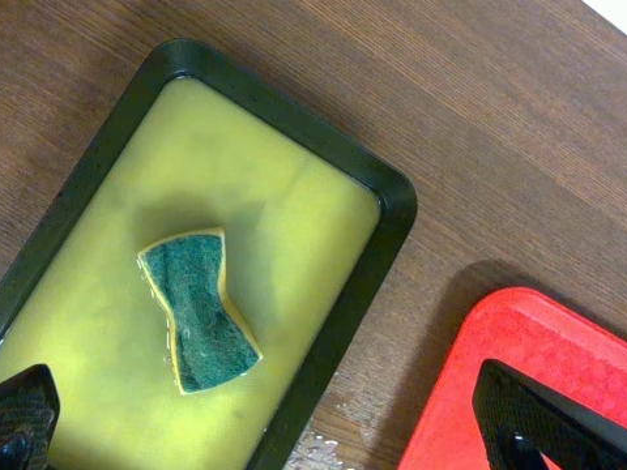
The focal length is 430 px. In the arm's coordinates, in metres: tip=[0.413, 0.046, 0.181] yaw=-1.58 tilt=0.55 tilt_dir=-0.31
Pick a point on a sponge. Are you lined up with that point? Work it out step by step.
Sponge: pixel (213, 347)
Spot straight below the gripper: (218, 311)
Gap right in the picture ≈ -0.002 m
Gap up in the picture ≈ -0.021 m
Picture right, in the arm's axes = (cos(yaw), sin(yaw)) = (cos(-1.58), sin(-1.58)) = (-0.009, -1.000)
Picture up, in the arm's axes = (-sin(yaw), cos(yaw)) = (1.000, -0.009)
Move = gap right × picture right + gap up × picture up = -0.002 × (-0.009, -1.000) + (-0.021) × (1.000, -0.009) = (-0.021, 0.002) m
Target = tip + move = (0.413, 0.046) + (-0.021, 0.002) = (0.392, 0.048) m
Length of the move = √((-0.021)² + 0.002²) = 0.021 m
Lined up (within 0.02 m)? 0.021 ≥ 0.02, so no
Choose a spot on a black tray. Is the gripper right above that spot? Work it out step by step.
Black tray: pixel (182, 58)
Spot straight below the gripper: (218, 311)
Gap right in the picture ≈ -0.024 m
Gap up in the picture ≈ 0.155 m
Picture right, in the arm's axes = (cos(yaw), sin(yaw)) = (cos(-1.58), sin(-1.58)) = (-0.009, -1.000)
Picture up, in the arm's axes = (-sin(yaw), cos(yaw)) = (1.000, -0.009)
Move = gap right × picture right + gap up × picture up = -0.024 × (-0.009, -1.000) + 0.155 × (1.000, -0.009) = (0.155, 0.023) m
Target = tip + move = (0.413, 0.046) + (0.155, 0.023) = (0.568, 0.069) m
Length of the move = √(0.155² + 0.023²) = 0.157 m
Lined up (within 0.02 m)? 0.157 ≥ 0.02, so no
